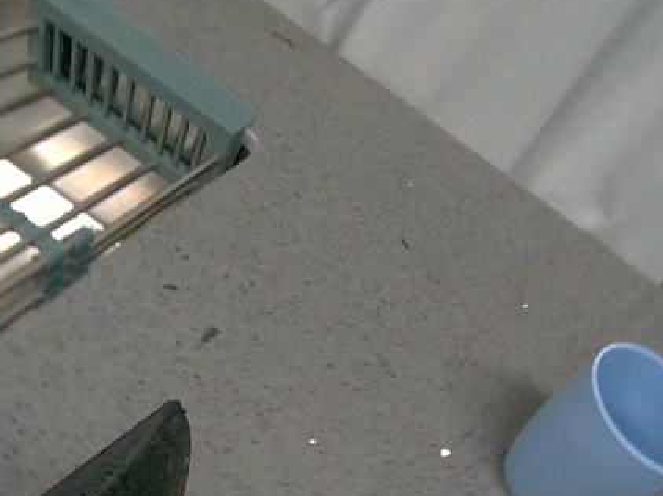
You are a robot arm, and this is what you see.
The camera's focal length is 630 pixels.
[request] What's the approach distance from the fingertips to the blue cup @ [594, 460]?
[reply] 159 millimeters
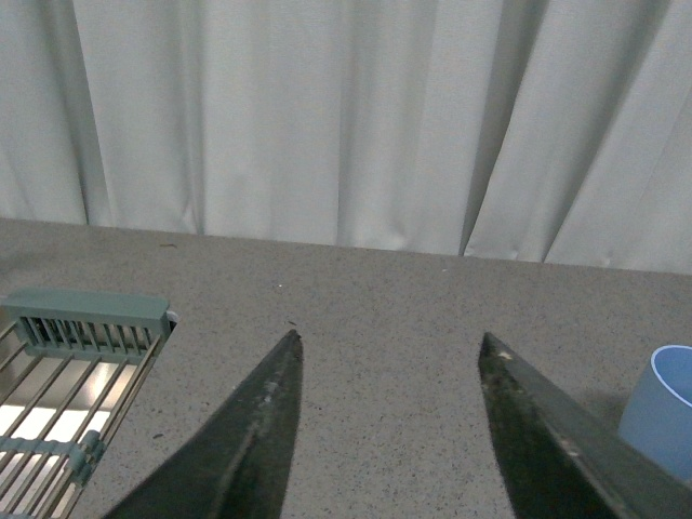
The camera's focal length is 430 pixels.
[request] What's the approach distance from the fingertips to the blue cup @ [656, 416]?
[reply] 147 millimeters
